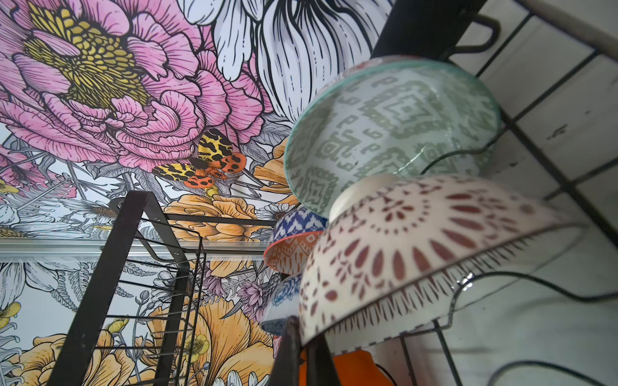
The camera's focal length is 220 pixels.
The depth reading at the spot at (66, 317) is 501 millimetres.
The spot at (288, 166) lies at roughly 135 millimetres from the camera.
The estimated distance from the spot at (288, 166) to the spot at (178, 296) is 321 millimetres.
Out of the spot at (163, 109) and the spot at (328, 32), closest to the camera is the spot at (328, 32).
